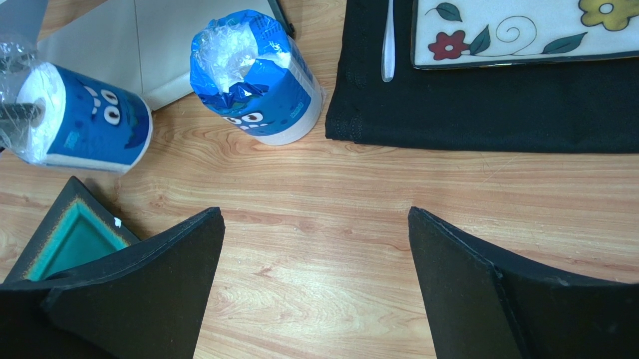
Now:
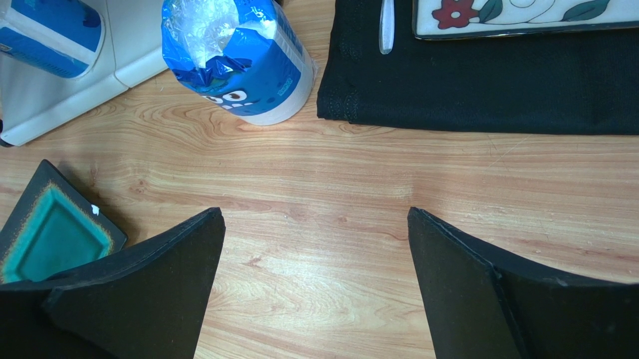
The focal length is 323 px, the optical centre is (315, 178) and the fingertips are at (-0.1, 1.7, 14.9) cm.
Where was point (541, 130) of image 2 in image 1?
[528, 149]
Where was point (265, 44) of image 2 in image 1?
[281, 72]
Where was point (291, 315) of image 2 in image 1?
[299, 323]
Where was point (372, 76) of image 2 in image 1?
[375, 101]
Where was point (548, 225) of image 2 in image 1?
[539, 236]
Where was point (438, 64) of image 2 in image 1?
[434, 91]
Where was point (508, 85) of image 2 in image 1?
[497, 109]
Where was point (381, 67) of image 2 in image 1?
[383, 93]
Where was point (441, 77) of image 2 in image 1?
[437, 102]
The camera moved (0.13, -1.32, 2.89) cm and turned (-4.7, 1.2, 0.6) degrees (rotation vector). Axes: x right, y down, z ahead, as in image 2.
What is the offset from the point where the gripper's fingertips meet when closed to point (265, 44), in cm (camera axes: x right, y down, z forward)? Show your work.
Match in image 1: (281, 72)
Lens distortion: small
Corrected for the turn = (281, 72) rotated by (4.7, -1.2, -0.6) degrees = (272, 42)
Disparity in x = 272 - 265 = 7 px, too small to triangulate
Depth: about 26.1 cm
Right of the camera = (x - centre x) * depth / focal length = (265 - 315) * 26.1 / 323 = -4.0 cm
Down from the camera = (y - centre y) * depth / focal length = (44 - 178) * 26.1 / 323 = -10.8 cm
From the fingertips = (right, down, depth) - fingertips = (-4.0, -10.8, 26.1) - (-0.1, 1.7, 14.9) = (-3.9, -12.5, 11.2) cm
Is that point where the fingertips would close? no
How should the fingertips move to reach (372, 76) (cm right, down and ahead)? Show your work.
Match in image 1: (375, 101)
Lens distortion: small
Corrected for the turn = (375, 101) rotated by (4.7, -1.2, -0.6) degrees = (368, 72)
Disparity in x = 368 - 372 = -4 px, too small to triangulate
Depth: about 32.3 cm
Right of the camera = (x - centre x) * depth / focal length = (372 - 315) * 32.3 / 323 = 5.7 cm
Down from the camera = (y - centre y) * depth / focal length = (76 - 178) * 32.3 / 323 = -10.2 cm
From the fingertips = (right, down, depth) - fingertips = (5.7, -10.2, 32.3) - (-0.1, 1.7, 14.9) = (5.8, -11.9, 17.4) cm
Is that point where the fingertips would close? no
